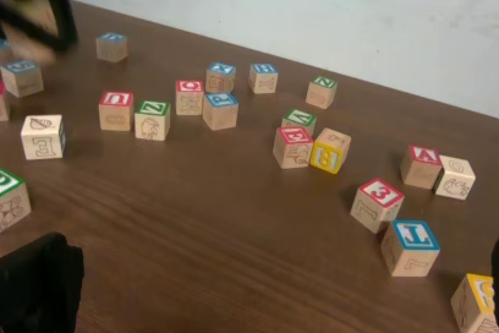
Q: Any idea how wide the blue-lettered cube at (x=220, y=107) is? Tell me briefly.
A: About 1.5 inches across.
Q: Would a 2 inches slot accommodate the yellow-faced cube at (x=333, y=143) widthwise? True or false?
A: True
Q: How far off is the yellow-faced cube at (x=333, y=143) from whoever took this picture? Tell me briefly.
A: Maybe 15.8 inches.
